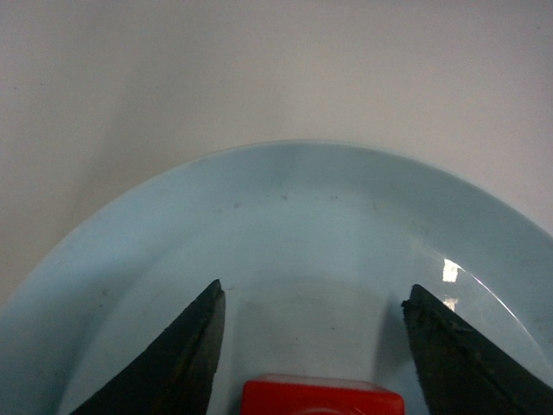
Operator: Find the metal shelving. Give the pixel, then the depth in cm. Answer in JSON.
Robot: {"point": null, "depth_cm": null}
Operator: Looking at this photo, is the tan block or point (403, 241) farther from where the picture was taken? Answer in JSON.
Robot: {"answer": null}
Operator: Point to a red block. Answer in JSON.
Robot: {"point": [321, 398]}
Operator: Measure how far point (327, 239) and point (429, 73) are from each other. (in cm) Answer in JSON.
Robot: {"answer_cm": 9.2}
